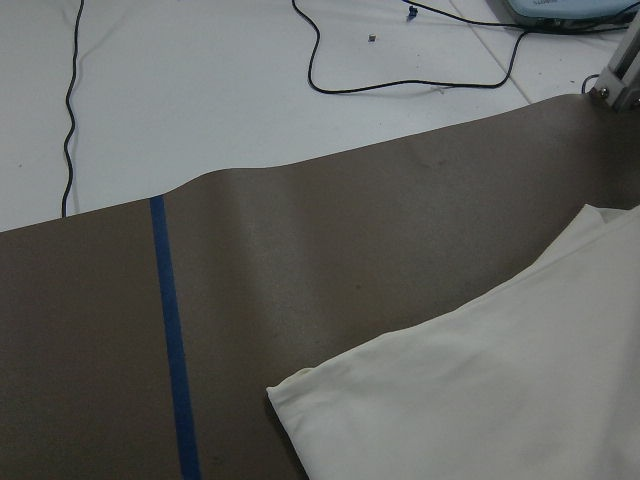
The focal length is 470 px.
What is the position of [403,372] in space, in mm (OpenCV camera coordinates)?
(49, 76, 273)

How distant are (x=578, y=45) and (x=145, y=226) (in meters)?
0.57

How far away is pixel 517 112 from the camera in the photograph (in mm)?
385

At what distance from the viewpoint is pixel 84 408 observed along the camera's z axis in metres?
0.27

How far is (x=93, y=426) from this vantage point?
0.860 ft

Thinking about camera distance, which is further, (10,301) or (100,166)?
(100,166)

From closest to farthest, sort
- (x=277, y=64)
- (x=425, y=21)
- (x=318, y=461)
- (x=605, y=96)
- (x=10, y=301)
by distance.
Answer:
(x=318, y=461), (x=10, y=301), (x=605, y=96), (x=277, y=64), (x=425, y=21)

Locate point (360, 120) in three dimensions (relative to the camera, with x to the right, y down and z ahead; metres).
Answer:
(0.046, -0.140, 0.533)

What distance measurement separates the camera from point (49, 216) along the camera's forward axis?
46.9cm

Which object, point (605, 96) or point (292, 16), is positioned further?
point (292, 16)

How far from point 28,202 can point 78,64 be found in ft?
0.74

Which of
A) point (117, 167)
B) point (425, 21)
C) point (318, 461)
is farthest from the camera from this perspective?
point (425, 21)

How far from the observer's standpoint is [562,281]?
302 millimetres

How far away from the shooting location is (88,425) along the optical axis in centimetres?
26.2

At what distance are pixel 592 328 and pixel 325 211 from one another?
0.19 meters

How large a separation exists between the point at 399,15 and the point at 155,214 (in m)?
0.48

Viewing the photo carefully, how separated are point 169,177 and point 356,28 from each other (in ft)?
1.09

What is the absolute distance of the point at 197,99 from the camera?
22.01 inches

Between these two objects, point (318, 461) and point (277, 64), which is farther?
point (277, 64)

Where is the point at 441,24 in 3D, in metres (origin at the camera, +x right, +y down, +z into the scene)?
(0.163, -0.294, 0.627)

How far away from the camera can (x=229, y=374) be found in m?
0.28

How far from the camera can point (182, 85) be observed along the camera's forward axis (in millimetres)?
575

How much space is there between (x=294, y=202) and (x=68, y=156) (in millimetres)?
316
